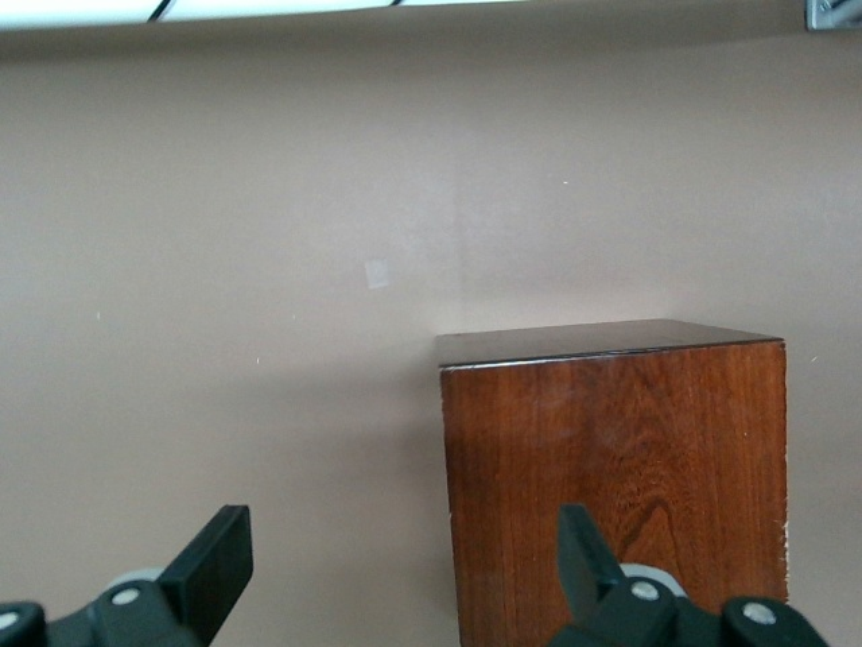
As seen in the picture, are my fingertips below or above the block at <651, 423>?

below

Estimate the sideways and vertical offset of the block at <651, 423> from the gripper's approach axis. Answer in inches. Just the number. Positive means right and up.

6.6, -1.0

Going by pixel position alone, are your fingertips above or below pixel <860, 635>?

above

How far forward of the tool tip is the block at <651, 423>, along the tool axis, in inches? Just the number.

8.5

